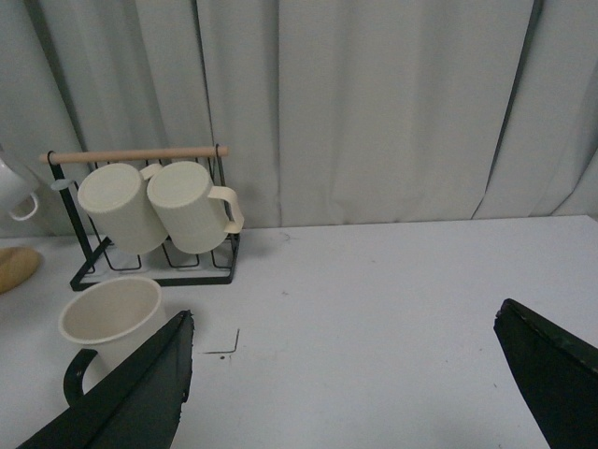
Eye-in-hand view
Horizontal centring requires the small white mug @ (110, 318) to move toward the right.
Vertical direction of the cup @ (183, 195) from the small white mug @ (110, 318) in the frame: up
